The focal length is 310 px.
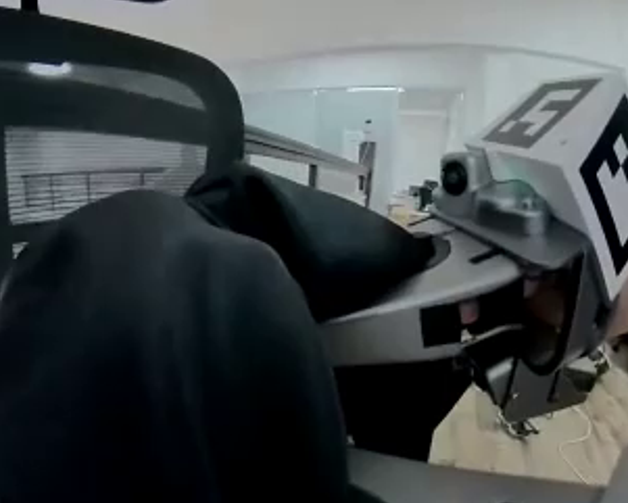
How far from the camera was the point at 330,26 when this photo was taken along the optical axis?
114.43 inches

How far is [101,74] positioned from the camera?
0.797ft

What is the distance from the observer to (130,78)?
0.271 m

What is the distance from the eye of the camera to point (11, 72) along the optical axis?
0.548ft

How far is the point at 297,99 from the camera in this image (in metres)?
4.918

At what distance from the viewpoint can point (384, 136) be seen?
4890 millimetres

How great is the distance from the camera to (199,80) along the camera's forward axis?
34.1 centimetres

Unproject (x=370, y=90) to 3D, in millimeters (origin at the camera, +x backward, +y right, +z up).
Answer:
(-4668, 941, 2370)

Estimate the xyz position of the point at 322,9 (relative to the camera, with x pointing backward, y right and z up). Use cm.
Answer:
(-285.8, 24.4, 241.5)

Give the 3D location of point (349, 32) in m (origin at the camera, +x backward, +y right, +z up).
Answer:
(-2.881, 0.471, 2.117)

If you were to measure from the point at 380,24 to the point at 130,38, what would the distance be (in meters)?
3.295

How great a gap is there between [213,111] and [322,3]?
3392 millimetres

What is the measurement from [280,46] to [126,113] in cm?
347.2

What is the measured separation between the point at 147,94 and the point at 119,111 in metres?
0.038

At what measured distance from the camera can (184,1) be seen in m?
3.047

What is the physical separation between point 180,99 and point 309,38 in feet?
10.937

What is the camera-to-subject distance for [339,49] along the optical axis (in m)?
2.969
